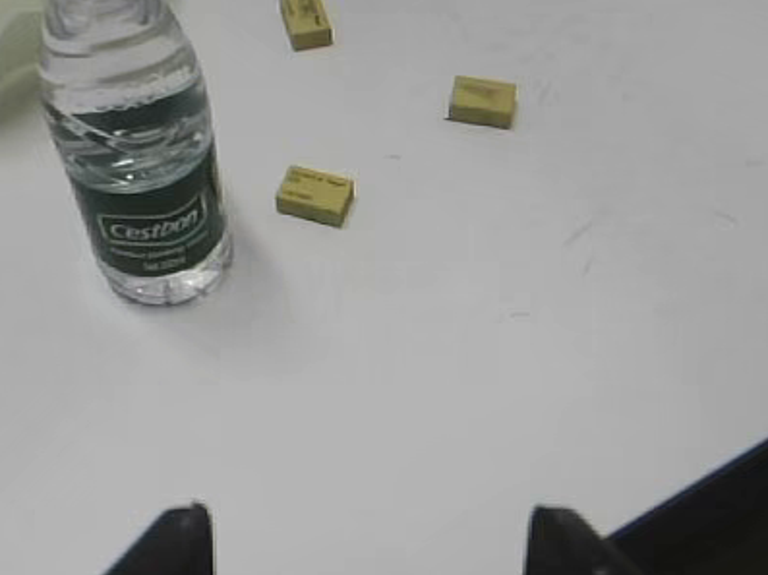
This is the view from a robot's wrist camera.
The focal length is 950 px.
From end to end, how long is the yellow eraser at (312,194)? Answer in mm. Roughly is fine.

Approx. 33 millimetres

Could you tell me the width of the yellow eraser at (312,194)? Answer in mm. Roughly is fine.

Approx. 23 millimetres

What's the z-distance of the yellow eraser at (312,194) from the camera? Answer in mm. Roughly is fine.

Approx. 436 millimetres

